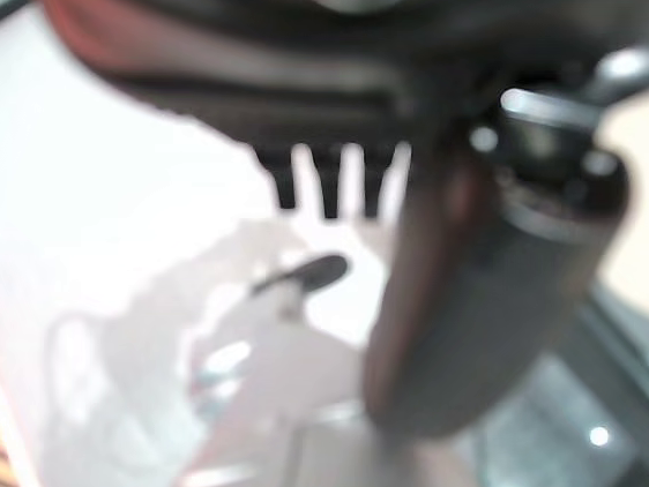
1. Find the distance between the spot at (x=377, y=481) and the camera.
6.9 cm.
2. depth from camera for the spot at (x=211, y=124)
6.3 cm.
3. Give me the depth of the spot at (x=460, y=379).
6.7 cm.
